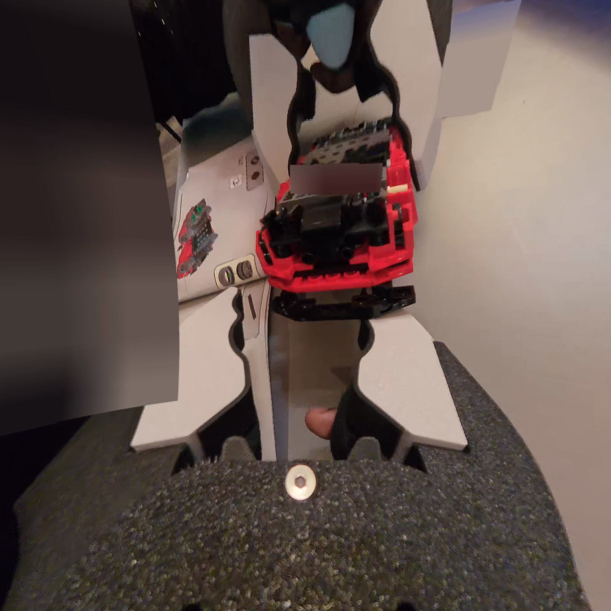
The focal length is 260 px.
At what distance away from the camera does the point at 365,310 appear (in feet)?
0.331

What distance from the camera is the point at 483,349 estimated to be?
5.35 inches

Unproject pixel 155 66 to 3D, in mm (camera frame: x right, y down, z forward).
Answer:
(-150, -239, 256)

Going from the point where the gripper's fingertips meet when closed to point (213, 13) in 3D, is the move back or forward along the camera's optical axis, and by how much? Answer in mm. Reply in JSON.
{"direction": "forward", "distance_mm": 70}

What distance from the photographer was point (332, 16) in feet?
0.436

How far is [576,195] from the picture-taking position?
0.454ft

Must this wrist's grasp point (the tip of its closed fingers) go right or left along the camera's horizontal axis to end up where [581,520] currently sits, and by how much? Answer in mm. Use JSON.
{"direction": "right", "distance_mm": 113}

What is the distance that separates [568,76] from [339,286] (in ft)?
0.687

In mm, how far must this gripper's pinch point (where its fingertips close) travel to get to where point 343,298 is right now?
41

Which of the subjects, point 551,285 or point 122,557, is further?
point 551,285

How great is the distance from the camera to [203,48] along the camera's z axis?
9.51 inches

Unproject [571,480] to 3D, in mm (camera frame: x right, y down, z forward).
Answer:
(112, 74, 108)

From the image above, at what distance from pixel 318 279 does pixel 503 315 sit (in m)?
0.106

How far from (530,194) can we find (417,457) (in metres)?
0.169

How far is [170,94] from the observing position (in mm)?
286

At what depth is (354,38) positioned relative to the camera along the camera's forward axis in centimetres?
14.6

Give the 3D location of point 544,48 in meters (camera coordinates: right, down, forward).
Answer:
(0.160, -0.172, 0.171)

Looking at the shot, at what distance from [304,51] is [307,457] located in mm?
255

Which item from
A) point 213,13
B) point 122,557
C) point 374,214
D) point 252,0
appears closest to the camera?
point 122,557

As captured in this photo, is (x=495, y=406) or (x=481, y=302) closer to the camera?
(x=495, y=406)

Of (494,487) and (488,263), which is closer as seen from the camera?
(494,487)

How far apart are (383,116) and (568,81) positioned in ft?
0.376

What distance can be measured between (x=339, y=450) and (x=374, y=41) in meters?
0.192

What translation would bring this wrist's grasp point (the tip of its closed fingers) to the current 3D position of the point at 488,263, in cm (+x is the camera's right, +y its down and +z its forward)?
(10.7, -1.5, 0.3)

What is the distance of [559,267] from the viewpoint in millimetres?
132

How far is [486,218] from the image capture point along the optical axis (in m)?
0.156

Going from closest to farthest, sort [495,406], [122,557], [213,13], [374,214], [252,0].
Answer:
[122,557], [495,406], [374,214], [252,0], [213,13]
